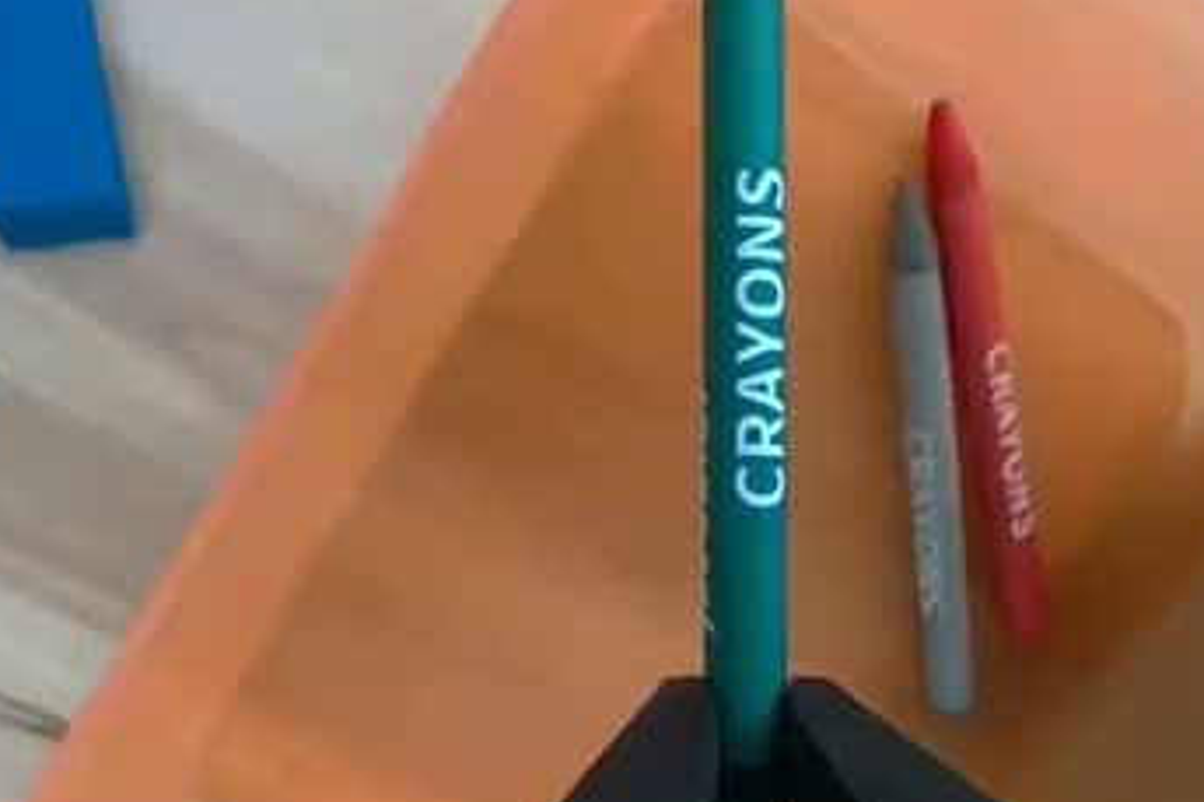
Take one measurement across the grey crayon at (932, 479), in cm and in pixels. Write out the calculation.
Physical size ≈ 8.9 cm
Edge pixels: (906, 180), (953, 713)
Apparent size = √((953 - 906)² + (713 - 180)²) = 535 px
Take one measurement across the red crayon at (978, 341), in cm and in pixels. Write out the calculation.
Physical size ≈ 8.6 cm
Edge pixels: (940, 103), (1026, 639)
Apparent size = √((1026 - 940)² + (639 - 103)²) = 543 px
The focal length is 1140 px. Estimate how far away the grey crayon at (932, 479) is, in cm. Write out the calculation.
Depth = focal length × physical size / apparent size = 1140 × 8.9 / 535 = 19.0 cm
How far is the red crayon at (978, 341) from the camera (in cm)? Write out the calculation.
Depth = focal length × physical size / apparent size = 1140 × 8.6 / 543 = 18.1 cm
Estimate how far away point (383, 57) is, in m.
0.17
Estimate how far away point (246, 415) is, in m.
0.18
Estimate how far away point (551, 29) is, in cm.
16.8
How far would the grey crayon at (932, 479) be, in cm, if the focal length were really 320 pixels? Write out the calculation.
Depth = focal length × physical size / apparent size = 320 × 8.9 / 535 = 5.3 cm
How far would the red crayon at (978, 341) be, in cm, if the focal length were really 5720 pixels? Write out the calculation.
Depth = focal length × physical size / apparent size = 5720 × 8.6 / 543 = 90.6 cm
